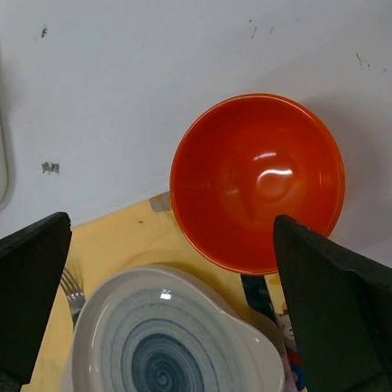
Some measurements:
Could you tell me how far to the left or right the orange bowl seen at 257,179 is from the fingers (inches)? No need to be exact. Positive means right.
+2
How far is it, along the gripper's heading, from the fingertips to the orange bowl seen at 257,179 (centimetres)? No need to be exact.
7
